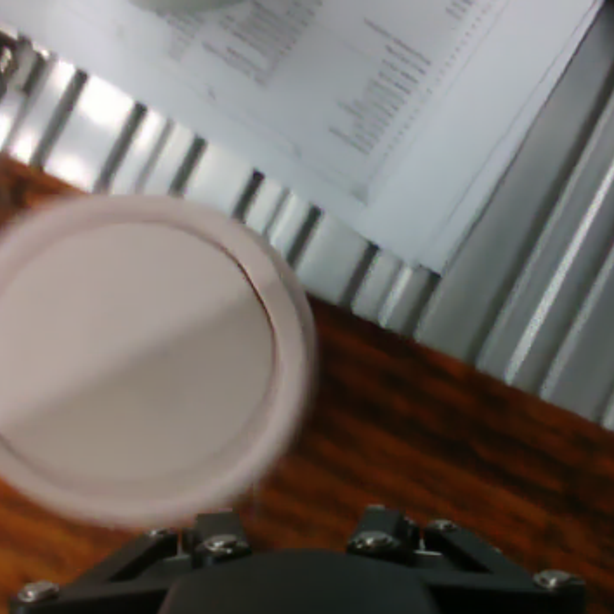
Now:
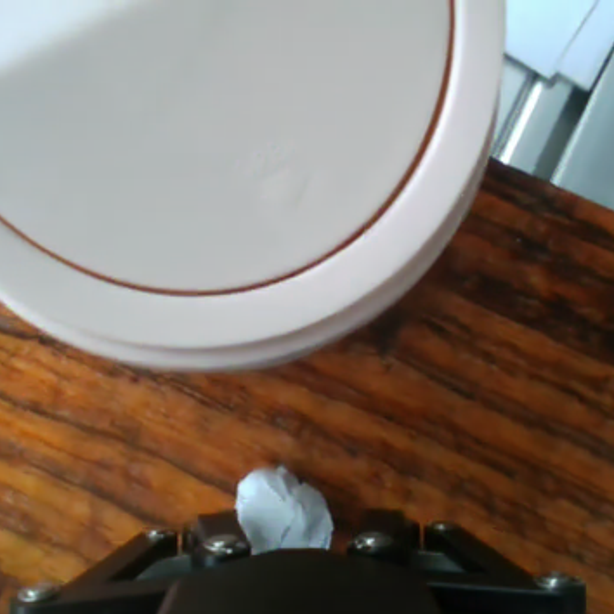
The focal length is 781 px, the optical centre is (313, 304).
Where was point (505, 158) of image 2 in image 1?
[382, 317]
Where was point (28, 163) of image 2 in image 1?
[51, 444]
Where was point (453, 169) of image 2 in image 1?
[276, 434]
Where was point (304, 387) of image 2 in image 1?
hidden
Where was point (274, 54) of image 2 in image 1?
[177, 385]
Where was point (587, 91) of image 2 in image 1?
[439, 275]
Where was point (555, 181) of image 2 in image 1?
[416, 334]
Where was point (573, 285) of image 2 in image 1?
[424, 408]
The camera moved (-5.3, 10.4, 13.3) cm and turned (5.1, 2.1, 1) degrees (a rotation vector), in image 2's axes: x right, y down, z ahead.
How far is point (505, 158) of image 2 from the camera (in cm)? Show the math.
Same point in image 1: (382, 317)
Lens distortion: small
Corrected for the turn = (382, 317) rotated by (-5.1, -2.1, -1) degrees = (354, 386)
Disparity in y = 386 - 158 = 228 px
Pixels from centre = 386 - 304 = 82 px
Depth = (focal length * move down - pixels from centre * move ahead) / disparity = (781 * 10.4 - 82 * 13.3) / 228 = (8122.4 - 1090.6) / 228 = 7031.8 / 228 = 30.8 cm
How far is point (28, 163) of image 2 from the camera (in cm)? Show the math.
Same point in image 1: (51, 444)
Lens distortion: small
Corrected for the turn = (51, 444) rotated by (-5.1, -2.1, -1) degrees = (16, 525)
Disparity in y = 525 - 163 = 362 px
Pixels from centre = 525 - 304 = 221 px
Depth = (focal length * move down - pixels from centre * move ahead) / disparity = (781 * 10.4 - 221 * 13.3) / 362 = (8122.4 - 2939.3) / 362 = 5183.1 / 362 = 14.3 cm
